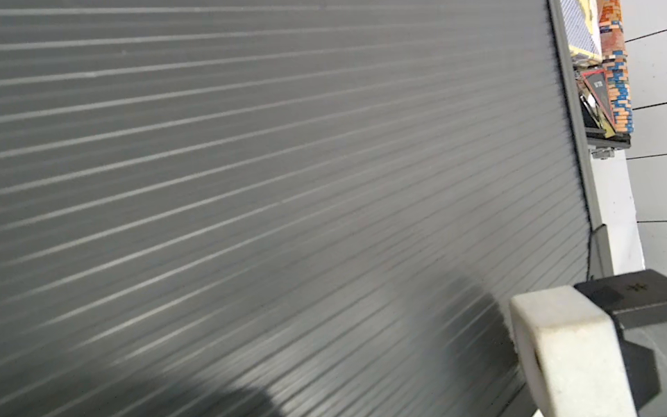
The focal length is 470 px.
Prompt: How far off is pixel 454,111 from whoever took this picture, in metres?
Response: 0.148 m

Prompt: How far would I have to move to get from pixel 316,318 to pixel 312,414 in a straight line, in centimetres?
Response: 1.8 cm

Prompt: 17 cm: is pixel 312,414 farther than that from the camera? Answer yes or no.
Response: no

